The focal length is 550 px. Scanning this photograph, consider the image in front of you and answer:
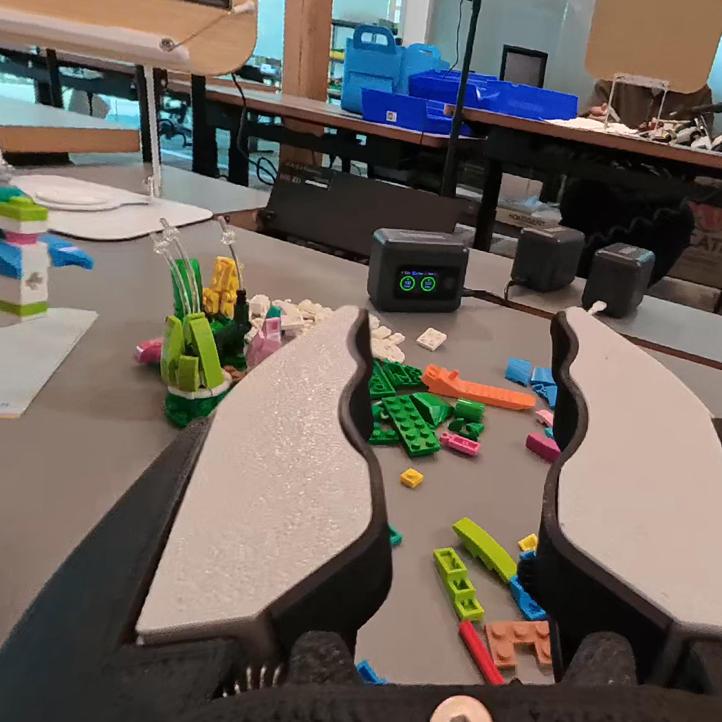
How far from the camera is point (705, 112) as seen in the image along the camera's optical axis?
173.6 centimetres

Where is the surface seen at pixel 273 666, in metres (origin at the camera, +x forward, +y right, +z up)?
(0.069, -0.009, -0.036)

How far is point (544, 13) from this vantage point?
3335mm

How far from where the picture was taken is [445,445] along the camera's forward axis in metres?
0.295

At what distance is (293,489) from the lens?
0.083m

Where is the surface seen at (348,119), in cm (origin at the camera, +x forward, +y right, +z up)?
(189.2, -2.1, 82.1)

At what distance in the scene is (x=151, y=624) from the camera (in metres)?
0.069

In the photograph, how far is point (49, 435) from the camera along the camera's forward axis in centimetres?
28.2

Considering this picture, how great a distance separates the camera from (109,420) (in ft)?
0.974

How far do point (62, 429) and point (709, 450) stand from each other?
0.922ft

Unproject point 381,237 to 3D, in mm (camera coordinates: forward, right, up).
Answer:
(441, 21, 99)

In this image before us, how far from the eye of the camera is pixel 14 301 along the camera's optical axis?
0.167 meters

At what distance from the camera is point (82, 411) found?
11.92 inches
